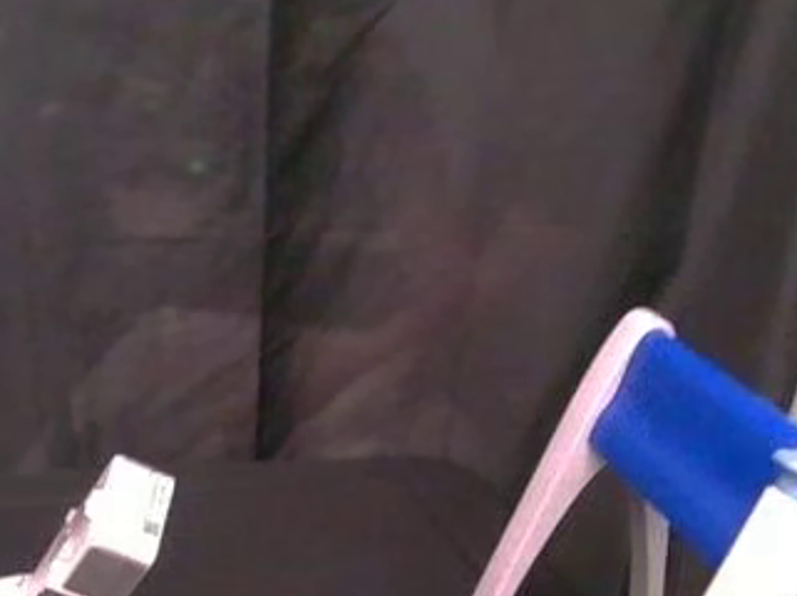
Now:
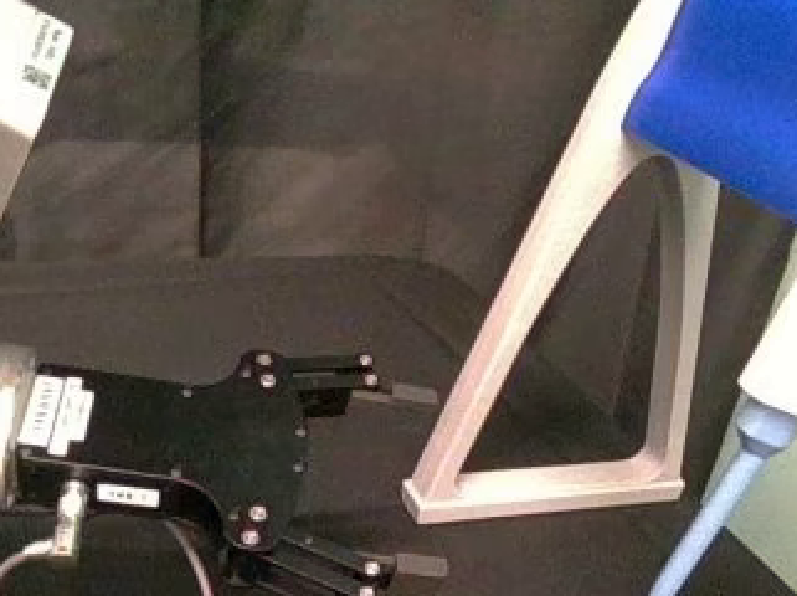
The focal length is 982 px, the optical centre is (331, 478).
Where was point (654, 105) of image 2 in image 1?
[610, 434]
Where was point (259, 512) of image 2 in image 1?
out of view
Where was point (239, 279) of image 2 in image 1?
[289, 482]
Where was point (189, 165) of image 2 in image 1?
[250, 386]
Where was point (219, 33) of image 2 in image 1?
[278, 287]
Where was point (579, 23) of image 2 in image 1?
[583, 278]
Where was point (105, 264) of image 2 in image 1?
[175, 468]
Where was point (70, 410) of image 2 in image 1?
out of view
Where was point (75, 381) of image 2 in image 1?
out of view
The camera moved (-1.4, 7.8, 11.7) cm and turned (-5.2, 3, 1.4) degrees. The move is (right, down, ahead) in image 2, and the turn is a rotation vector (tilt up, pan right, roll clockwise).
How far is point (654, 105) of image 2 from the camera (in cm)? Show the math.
Match in image 1: (610, 434)
Lens distortion: small
Without the rotation = (610, 434) rotated by (5.2, -3, -1.4) degrees = (555, 339)
Shift in y = 339 - 105 = 234 px
Pixels from centre = 339 - 478 = -139 px
Depth = (focal length · move down - pixels from centre · move ahead) / shift = (982 · 7.8 - (-139) · 11.7) / 234 = (7659.6 - (-1626.3)) / 234 = 9285.9 / 234 = 39.7 cm
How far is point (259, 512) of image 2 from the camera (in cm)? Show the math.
Match in image 1: out of view, so can't triangulate
Depth by eye ≈ 32.8 cm
